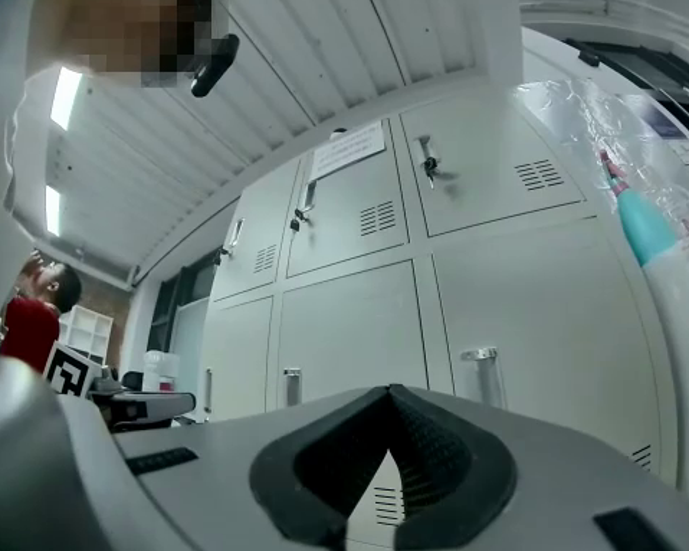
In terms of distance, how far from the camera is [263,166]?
174.8 cm

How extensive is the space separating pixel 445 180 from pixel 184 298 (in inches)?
132.65

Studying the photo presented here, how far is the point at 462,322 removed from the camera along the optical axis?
0.243 meters

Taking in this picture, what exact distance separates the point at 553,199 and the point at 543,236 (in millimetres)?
76

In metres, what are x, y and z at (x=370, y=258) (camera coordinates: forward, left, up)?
(0.361, -0.043, 0.029)

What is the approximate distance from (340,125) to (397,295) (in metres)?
1.542

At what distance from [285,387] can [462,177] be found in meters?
0.480

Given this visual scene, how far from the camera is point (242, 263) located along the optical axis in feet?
1.909

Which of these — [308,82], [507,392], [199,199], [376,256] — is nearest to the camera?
[507,392]

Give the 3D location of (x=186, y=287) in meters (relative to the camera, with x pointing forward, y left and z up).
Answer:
(2.782, 2.194, -0.148)

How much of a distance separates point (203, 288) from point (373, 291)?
9.333ft

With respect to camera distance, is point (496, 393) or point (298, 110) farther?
point (298, 110)

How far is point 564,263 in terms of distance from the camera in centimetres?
19.2

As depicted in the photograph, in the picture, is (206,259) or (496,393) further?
(206,259)

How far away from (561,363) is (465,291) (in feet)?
0.486

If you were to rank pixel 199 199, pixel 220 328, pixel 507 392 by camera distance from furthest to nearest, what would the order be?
pixel 199 199
pixel 220 328
pixel 507 392

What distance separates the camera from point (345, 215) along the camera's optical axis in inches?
17.18

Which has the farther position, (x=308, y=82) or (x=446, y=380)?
(x=308, y=82)

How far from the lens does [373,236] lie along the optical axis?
1.235 ft

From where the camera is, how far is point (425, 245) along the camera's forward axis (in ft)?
1.041

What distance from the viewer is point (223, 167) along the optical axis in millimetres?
1861

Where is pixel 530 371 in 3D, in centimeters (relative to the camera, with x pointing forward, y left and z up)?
(17.5, -20.1, -10.9)

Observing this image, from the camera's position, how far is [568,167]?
0.224 metres
